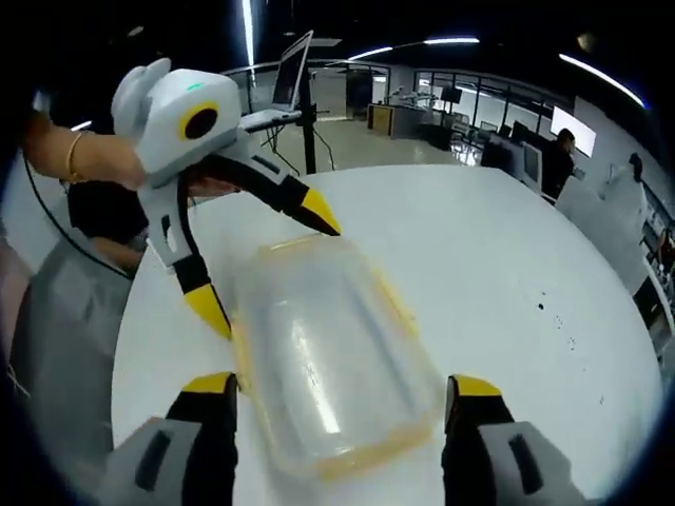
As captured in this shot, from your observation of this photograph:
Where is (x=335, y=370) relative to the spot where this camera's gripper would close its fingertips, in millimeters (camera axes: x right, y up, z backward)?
(-14, -22, -31)

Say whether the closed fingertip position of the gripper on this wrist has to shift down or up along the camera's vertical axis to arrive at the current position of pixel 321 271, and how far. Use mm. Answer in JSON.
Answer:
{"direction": "up", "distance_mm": 54}

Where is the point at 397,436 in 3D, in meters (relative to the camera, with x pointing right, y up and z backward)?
(0.040, -0.117, -0.119)

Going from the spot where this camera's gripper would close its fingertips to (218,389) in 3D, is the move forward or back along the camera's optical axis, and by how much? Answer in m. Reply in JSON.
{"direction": "back", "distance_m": 0.048}

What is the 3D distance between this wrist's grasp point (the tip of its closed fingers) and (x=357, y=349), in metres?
0.05

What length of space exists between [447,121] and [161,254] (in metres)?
5.38

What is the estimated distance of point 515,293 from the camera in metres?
0.24

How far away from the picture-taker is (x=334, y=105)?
4.64 meters

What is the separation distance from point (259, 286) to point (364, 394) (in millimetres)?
166

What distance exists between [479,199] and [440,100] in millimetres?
5000

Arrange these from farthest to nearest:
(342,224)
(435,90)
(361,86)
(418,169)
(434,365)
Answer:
(361,86) → (435,90) → (418,169) → (342,224) → (434,365)

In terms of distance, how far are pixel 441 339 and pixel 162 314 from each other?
1.116 feet

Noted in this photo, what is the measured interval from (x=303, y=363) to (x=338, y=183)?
403 millimetres

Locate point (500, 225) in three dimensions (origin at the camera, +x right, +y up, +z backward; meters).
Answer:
(0.340, 0.094, -0.371)

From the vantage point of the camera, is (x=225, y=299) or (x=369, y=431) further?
(x=225, y=299)

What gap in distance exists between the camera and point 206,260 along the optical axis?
0.29m

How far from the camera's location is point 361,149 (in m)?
3.23

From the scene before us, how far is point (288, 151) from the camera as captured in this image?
311.1 centimetres

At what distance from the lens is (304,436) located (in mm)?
122

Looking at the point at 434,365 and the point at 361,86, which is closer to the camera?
the point at 434,365

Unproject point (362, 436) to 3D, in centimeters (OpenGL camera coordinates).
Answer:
(1.6, -11.5, -12.0)

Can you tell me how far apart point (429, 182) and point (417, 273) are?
0.34 metres

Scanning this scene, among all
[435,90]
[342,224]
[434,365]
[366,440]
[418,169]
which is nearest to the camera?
[366,440]

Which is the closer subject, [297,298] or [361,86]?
[297,298]

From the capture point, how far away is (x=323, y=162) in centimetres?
270.0

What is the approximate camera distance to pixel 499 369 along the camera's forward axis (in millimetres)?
173

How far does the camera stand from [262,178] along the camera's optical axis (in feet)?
0.52
